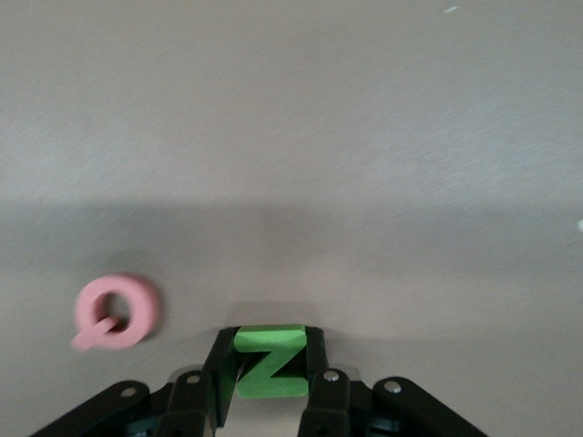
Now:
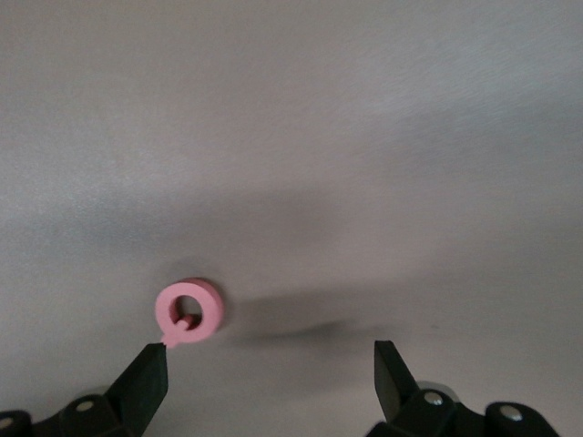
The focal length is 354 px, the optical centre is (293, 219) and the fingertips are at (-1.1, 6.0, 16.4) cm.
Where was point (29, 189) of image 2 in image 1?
out of view
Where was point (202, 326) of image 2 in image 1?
[128, 332]
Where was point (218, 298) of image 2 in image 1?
[155, 304]
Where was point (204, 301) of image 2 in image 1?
[138, 303]
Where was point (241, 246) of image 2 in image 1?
[197, 250]
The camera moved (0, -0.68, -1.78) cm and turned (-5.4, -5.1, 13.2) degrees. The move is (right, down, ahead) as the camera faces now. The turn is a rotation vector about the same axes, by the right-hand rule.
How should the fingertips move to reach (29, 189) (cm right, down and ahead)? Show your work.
In image 1: out of view, so can't triangulate
Depth ~ 17.7 cm
Right of the camera ~ -13.4 cm
Down from the camera ~ -1.5 cm
From the fingertips = (right, down, depth) - fingertips = (-13.4, -1.5, 17.7) - (-1.1, 6.0, 16.4) = (-12.3, -7.5, 1.3) cm
Would the fingertips close on that exact spot? no
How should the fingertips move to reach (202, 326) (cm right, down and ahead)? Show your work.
In image 1: (128, 332)
Lens distortion: small
Without the rotation = (128, 332) rotated by (5.4, 5.1, -13.2) degrees = (193, 322)
Disparity in x = 193 - 202 = -9 px, too small to triangulate
Depth ~ 17.5 cm
Right of the camera = (x - centre x) * depth / focal length = (202 - 293) * 17.5 / 354 = -4.5 cm
Down from the camera = (y - centre y) * depth / focal length = (326 - 219) * 17.5 / 354 = 5.3 cm
From the fingertips = (right, down, depth) - fingertips = (-4.5, 5.3, 17.5) - (-1.1, 6.0, 16.4) = (-3.4, -0.7, 1.1) cm
Would the fingertips close on that exact spot? maybe
